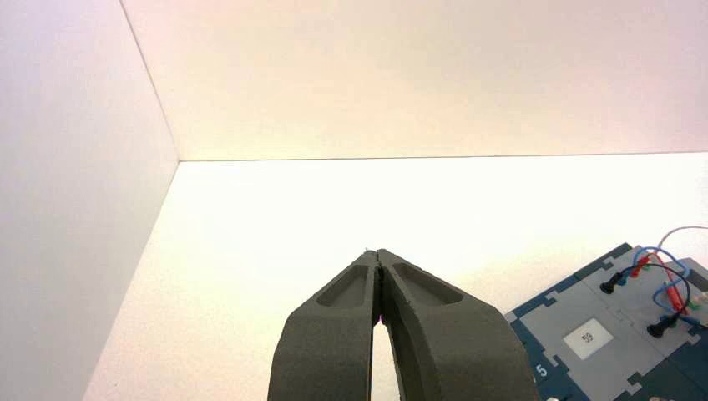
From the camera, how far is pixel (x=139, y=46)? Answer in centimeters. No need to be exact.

45 centimeters

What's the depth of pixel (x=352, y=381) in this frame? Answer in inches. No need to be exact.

3 inches

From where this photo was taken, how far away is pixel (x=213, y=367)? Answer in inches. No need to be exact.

14 inches

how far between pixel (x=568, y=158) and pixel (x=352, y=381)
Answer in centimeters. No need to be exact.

62 centimeters

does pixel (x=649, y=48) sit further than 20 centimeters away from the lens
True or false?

true

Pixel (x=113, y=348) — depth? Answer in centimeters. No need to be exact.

37 centimeters

